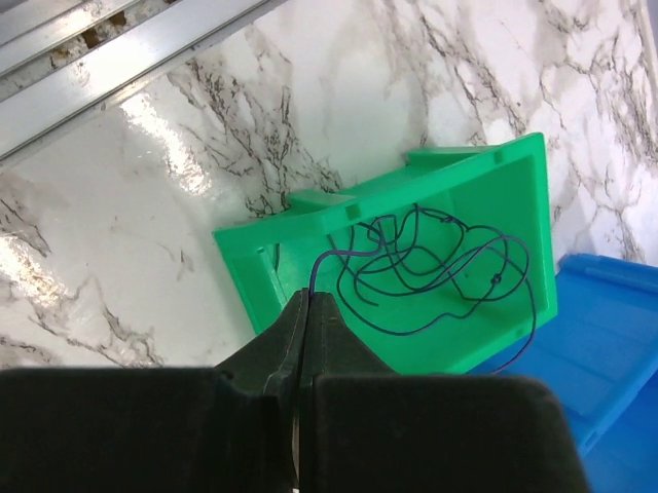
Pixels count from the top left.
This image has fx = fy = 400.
Q1. i need the depth for pixel (124,223)
[centimeters] Leave out the unit.
A1. 21.3

Q2. camera to pixel (579,199) distance pls
[centimeters] Leave out the unit.
A2. 36.6

Q3. Which has the lower depth value, pixel (502,200) or pixel (186,67)?
A3. pixel (186,67)

Q4. What is the depth value of pixel (207,90), in centimeters? Leave out the unit.
A4. 21.6

